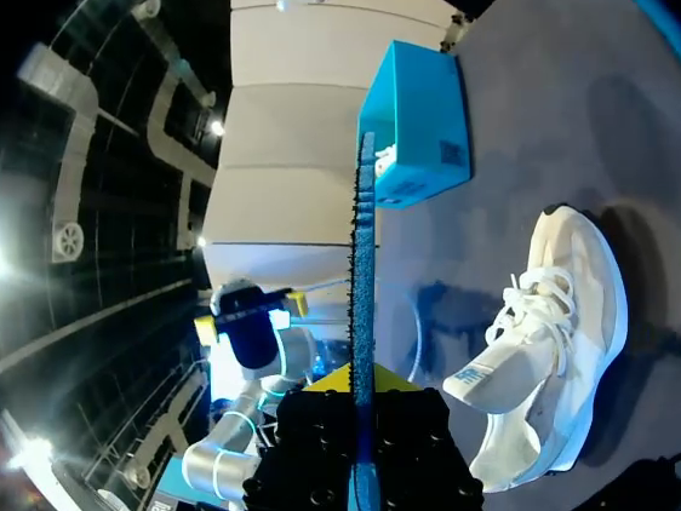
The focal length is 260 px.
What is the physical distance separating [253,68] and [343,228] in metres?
1.666

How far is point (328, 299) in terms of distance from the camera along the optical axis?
2.127 metres

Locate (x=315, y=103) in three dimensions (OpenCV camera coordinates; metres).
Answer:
(-0.245, -1.346, 1.965)

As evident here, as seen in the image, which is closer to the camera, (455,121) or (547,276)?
(547,276)

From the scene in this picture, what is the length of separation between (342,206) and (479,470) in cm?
189.0

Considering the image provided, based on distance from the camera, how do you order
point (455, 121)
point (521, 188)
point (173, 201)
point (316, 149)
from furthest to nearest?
point (173, 201), point (316, 149), point (455, 121), point (521, 188)

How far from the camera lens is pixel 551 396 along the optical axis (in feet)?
0.368

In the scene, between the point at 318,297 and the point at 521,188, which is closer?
the point at 521,188

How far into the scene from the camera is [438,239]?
20.05 inches

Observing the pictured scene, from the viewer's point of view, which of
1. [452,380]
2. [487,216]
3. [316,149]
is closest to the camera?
[452,380]

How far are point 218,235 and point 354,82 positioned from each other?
1765 millimetres

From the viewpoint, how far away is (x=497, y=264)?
31.9 cm

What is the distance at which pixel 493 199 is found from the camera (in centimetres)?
32.7

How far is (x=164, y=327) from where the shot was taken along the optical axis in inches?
167.31

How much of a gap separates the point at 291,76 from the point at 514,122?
7.355 feet

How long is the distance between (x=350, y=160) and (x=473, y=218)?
180.4 cm

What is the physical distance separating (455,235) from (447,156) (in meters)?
0.150

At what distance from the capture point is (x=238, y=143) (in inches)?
76.26

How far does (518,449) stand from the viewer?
0.162 m

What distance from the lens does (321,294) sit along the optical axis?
2.111m

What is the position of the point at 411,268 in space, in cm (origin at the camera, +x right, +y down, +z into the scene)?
(18.7, 3.3, 65.7)

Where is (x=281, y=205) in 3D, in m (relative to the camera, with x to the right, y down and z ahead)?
(-0.453, -0.387, 1.898)

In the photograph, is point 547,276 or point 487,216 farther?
point 487,216
